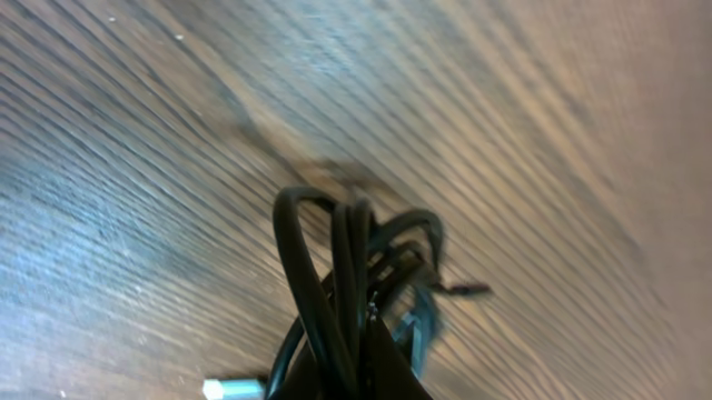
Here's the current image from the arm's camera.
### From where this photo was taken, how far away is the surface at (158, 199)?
14.3cm

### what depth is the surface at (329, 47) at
14.1cm

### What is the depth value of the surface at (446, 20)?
15.3cm

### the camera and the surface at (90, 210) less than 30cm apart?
yep

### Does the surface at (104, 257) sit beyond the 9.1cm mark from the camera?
yep

